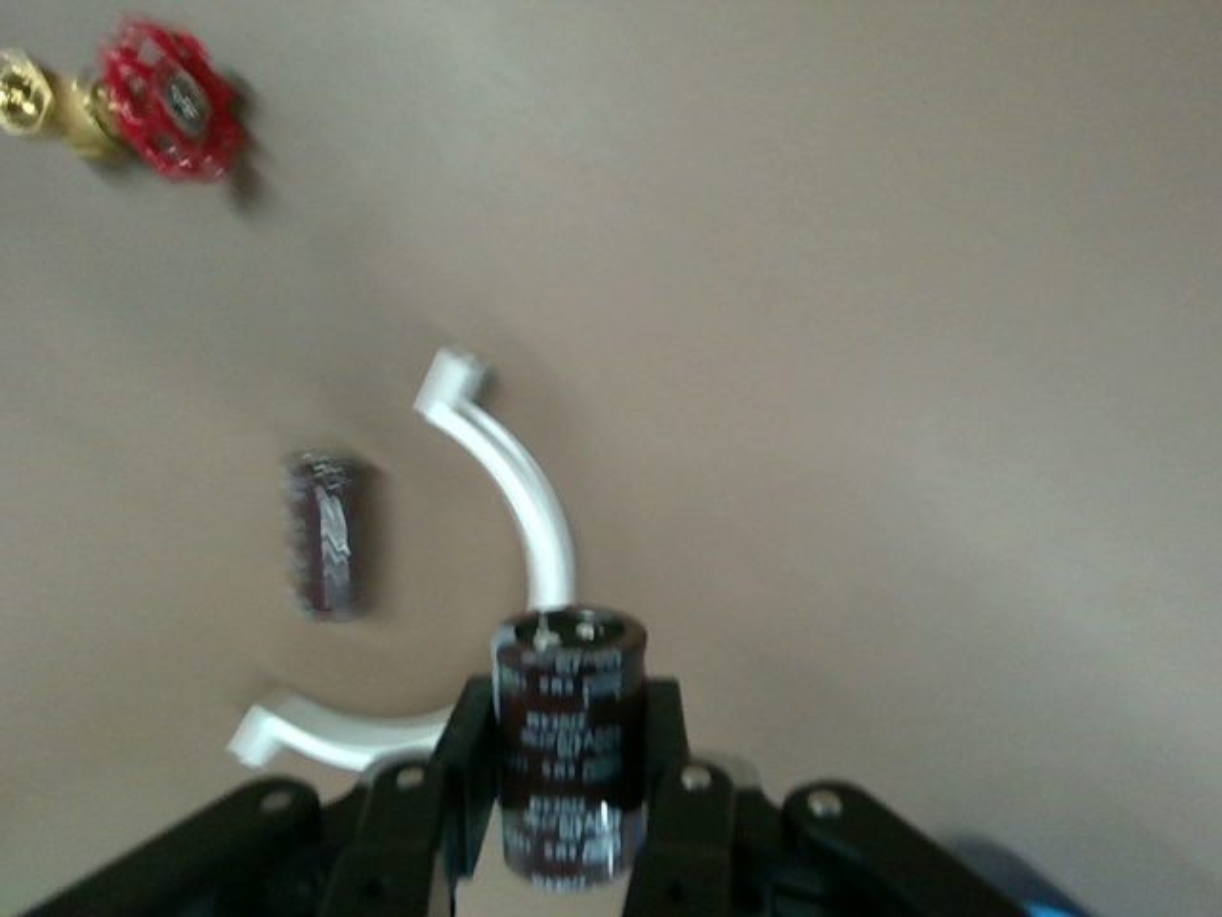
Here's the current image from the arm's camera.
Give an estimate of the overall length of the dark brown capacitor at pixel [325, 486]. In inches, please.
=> 2.6
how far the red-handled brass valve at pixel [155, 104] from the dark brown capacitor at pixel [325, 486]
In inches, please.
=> 5.6
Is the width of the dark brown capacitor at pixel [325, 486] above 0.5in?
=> yes
